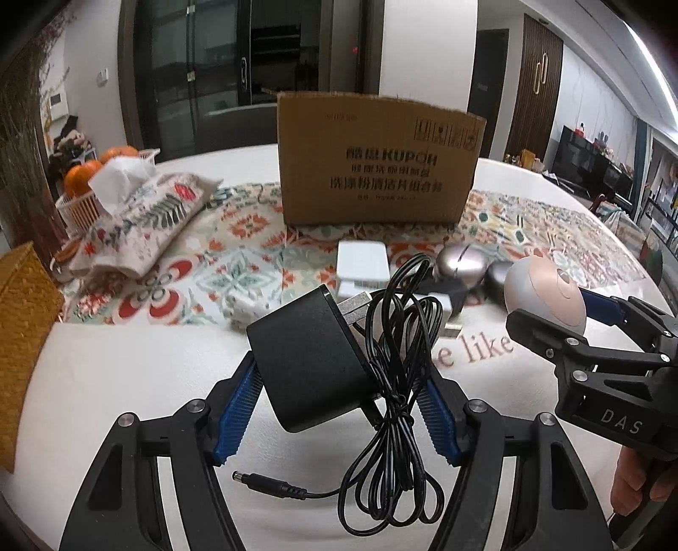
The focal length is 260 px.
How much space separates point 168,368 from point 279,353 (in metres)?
0.126

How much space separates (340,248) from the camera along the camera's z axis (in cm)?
23.2

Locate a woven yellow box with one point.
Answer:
(21, 339)

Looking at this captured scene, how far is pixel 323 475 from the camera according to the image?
12.0 cm

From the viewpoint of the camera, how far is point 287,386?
9.1cm

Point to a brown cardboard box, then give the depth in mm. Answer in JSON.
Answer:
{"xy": [377, 161], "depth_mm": 244}

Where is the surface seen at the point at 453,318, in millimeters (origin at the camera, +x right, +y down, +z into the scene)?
(100, 26, 206)

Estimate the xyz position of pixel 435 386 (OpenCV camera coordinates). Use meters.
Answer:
(0.037, 0.036, 0.086)

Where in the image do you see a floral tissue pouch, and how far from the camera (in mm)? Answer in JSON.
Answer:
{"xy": [143, 220], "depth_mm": 218}

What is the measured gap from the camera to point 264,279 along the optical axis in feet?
0.760

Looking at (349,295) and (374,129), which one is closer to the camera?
(349,295)

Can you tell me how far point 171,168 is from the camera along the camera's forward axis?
1.675 feet

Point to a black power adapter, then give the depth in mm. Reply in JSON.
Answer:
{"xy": [305, 360], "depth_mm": 95}

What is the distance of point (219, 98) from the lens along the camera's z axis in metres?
1.121

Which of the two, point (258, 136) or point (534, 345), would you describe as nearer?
point (534, 345)

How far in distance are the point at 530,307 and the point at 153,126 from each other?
192.0 cm

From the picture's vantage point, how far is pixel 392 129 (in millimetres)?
220

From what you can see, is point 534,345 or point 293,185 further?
point 293,185

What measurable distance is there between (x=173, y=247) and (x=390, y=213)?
0.264 m

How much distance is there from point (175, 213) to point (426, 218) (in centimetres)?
30.9

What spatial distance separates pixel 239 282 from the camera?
22.9 cm
